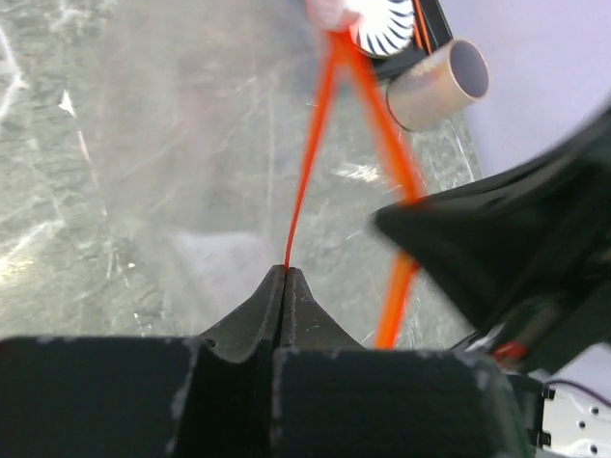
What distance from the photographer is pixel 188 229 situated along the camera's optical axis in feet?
1.275

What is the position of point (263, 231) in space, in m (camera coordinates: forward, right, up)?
(0.432, -0.047, -0.003)

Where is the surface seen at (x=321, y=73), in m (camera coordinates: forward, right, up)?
(0.511, 0.022, 0.210)

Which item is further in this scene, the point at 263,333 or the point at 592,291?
the point at 592,291

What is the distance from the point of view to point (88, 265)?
337 millimetres

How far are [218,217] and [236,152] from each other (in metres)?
0.079

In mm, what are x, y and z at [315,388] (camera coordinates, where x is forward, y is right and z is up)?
(31, 1, -13)

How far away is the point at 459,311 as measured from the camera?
0.174 m

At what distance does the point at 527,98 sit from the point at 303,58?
391mm

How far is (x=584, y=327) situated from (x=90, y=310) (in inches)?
13.97

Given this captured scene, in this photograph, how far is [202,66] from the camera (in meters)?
0.423

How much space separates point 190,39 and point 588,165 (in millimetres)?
422

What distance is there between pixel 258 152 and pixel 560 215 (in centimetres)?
35.8

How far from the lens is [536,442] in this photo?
0.402 meters

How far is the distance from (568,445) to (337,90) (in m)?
0.490

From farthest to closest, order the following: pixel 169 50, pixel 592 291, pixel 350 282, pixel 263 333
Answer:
pixel 350 282 > pixel 169 50 > pixel 592 291 > pixel 263 333

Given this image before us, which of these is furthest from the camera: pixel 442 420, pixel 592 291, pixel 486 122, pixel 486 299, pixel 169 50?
pixel 486 122

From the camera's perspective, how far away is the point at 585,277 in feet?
0.409

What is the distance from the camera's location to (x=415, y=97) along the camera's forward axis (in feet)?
1.736

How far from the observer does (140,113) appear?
381 millimetres

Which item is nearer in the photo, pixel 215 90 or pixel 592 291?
pixel 592 291

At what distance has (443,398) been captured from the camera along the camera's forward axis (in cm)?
3.0

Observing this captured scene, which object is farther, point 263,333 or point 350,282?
point 350,282
